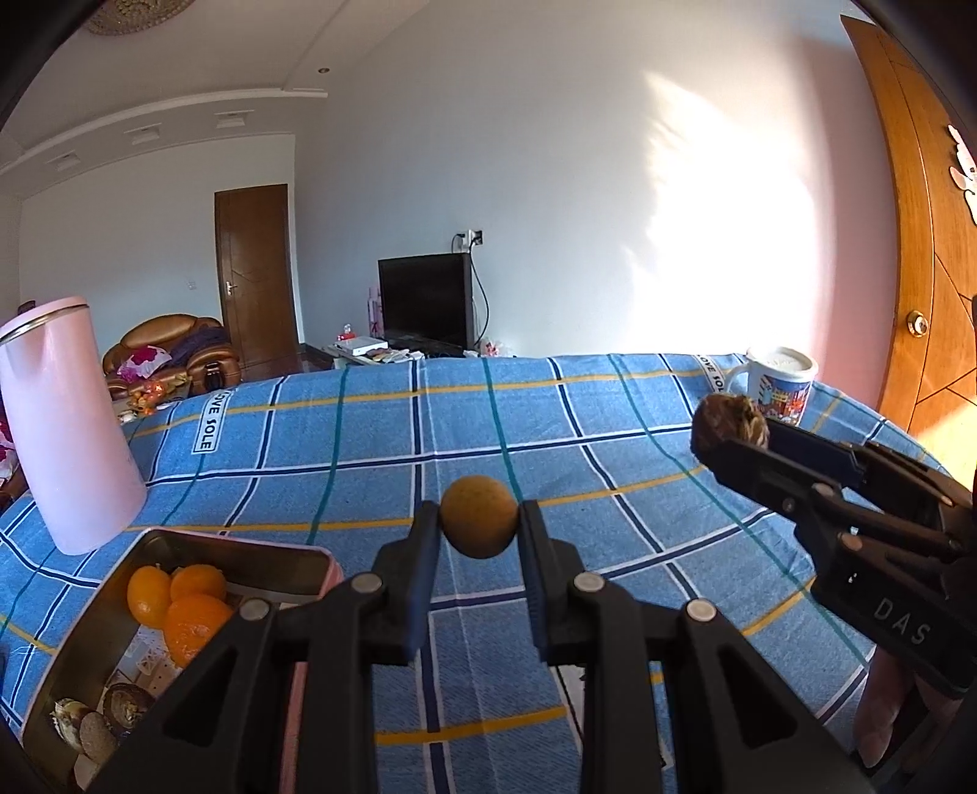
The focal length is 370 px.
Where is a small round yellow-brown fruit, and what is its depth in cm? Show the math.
Location: (480, 517)
Endpoints: (479, 474), (479, 559)
Size in pixels = 559 - 474 = 85 px
Physical size: about 2.7 cm
Depth = focal length * physical size / size in pixels = 370 * 2.7 / 85 = 11.8 cm
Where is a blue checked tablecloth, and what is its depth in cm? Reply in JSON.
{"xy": [610, 428], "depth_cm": 36.8}
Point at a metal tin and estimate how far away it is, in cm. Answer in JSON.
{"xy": [232, 550], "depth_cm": 17.1}
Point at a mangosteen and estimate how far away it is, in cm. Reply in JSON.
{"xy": [729, 425], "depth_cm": 12.2}
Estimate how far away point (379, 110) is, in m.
1.838
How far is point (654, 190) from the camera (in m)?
0.949
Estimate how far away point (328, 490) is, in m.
0.293
